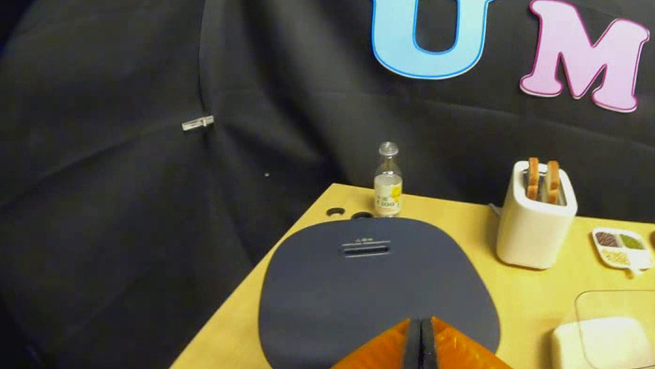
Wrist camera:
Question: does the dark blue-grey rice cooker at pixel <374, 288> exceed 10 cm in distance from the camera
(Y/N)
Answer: Y

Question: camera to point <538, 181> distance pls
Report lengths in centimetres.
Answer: 48.0 cm

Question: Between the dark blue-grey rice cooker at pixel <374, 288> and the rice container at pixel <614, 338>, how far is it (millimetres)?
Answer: 406 mm

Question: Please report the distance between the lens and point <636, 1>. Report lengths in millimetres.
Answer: 295 mm

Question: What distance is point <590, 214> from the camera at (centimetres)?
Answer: 60.6 cm

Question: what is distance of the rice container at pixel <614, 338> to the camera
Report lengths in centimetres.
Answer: 23.8 cm

